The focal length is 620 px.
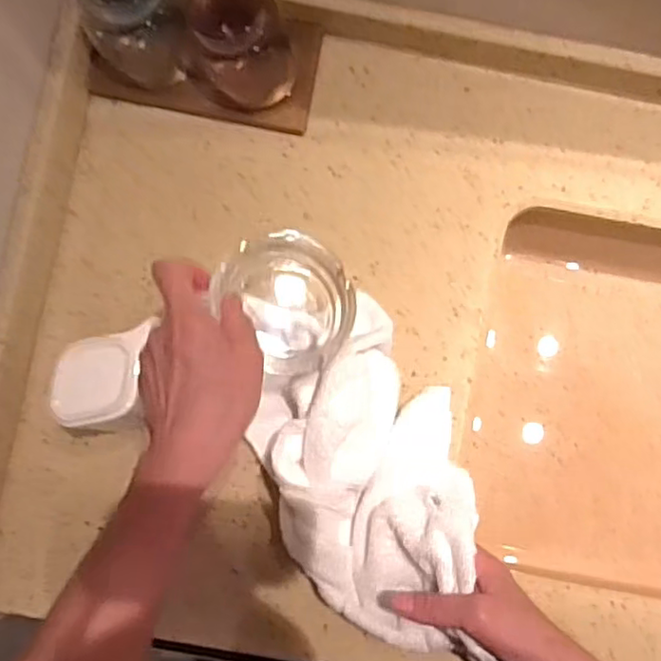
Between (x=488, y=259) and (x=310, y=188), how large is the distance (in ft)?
0.596

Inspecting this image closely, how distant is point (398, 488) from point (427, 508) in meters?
0.034

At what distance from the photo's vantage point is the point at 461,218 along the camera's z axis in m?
0.607

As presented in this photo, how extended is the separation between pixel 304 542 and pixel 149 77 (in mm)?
447

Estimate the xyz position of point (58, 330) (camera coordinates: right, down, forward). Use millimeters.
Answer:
(-239, 8, 634)

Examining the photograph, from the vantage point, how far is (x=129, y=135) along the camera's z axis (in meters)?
0.666

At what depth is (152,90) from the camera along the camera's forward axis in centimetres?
66.4

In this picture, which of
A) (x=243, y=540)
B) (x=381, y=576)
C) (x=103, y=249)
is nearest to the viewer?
(x=381, y=576)

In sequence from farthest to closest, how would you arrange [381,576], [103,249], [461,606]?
[103,249] > [381,576] > [461,606]

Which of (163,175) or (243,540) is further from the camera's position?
(163,175)

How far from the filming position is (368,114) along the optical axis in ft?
2.133

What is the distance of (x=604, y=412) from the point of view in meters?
0.649

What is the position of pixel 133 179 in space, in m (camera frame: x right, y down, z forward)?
(-0.173, -0.132, 0.661)

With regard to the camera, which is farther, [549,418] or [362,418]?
[549,418]

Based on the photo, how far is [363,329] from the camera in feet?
1.793

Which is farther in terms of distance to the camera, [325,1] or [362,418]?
[325,1]

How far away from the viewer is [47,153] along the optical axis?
2.085 feet

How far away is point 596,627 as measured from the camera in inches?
19.64

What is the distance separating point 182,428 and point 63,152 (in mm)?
347

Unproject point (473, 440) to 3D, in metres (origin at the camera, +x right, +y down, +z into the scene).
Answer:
(0.160, 0.122, 0.663)

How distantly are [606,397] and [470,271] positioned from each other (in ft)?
0.727

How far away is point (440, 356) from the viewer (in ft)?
1.910

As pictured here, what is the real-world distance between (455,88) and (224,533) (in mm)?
472
